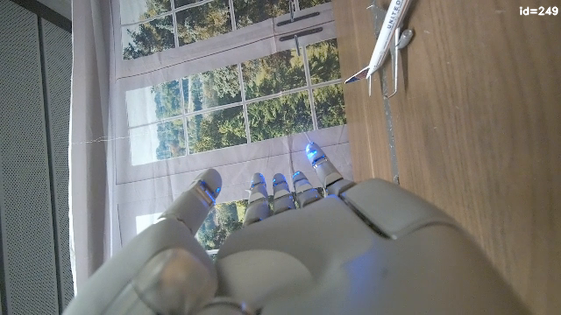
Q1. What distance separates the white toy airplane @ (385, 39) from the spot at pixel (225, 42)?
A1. Approximately 512 millimeters.

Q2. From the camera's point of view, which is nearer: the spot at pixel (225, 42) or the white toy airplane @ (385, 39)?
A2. The white toy airplane @ (385, 39).

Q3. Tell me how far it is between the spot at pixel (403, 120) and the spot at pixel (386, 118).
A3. Approximately 50 millimeters.

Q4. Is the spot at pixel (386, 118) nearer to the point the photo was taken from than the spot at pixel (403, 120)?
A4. Nope.

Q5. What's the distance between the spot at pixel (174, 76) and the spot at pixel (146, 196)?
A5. Approximately 352 millimeters.

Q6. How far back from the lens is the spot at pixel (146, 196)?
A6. Approximately 599 millimeters.

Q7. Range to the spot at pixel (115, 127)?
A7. Approximately 632 millimeters.

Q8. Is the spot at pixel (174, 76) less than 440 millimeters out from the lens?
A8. Nope.

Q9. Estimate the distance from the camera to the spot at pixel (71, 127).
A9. Approximately 618 millimeters.

